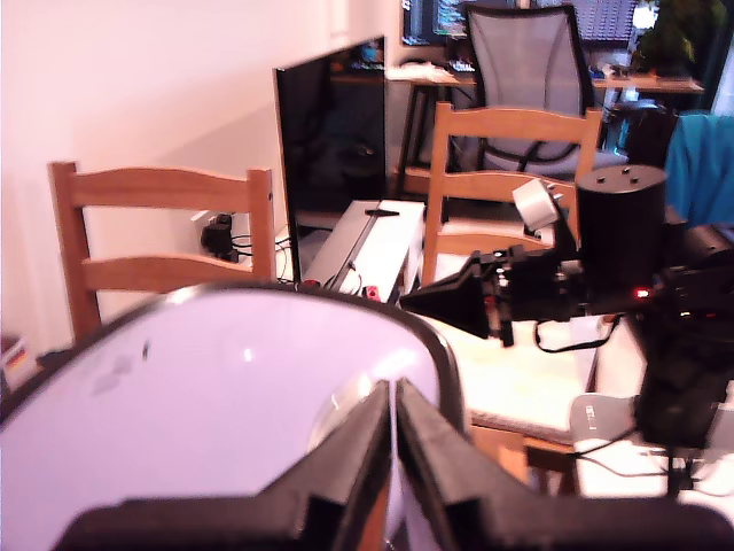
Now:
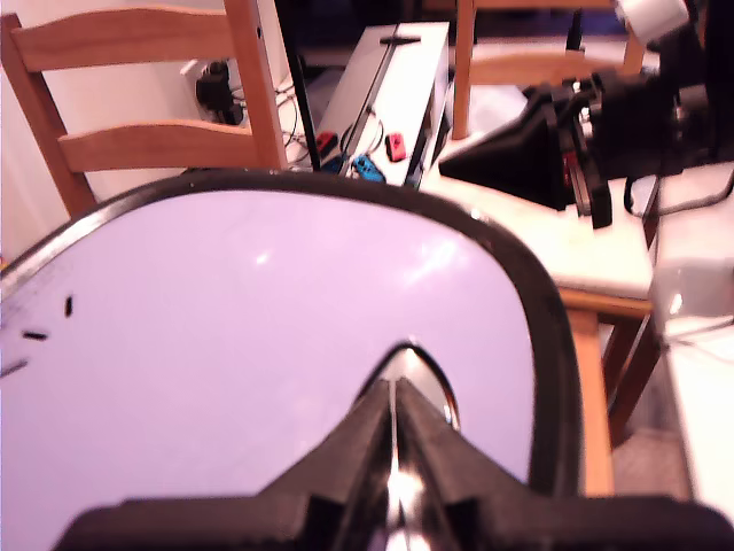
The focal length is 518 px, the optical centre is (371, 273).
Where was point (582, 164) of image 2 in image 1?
[497, 306]
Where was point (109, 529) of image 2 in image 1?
on the gripper
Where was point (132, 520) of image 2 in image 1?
on the gripper
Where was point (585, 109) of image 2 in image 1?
[500, 269]
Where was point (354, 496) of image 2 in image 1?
on the gripper
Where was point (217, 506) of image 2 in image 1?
on the gripper
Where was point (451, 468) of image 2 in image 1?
on the gripper
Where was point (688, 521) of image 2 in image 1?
on the gripper
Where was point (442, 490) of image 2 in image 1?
on the gripper
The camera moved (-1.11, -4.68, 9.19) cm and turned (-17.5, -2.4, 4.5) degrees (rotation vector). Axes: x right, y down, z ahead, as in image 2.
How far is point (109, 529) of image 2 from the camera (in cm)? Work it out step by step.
Match in image 1: it moves with the camera, so can't triangulate
Estimated depth ≈ 5.5 cm
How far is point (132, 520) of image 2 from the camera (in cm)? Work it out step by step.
Match in image 1: it moves with the camera, so can't triangulate
Estimated depth ≈ 5.6 cm
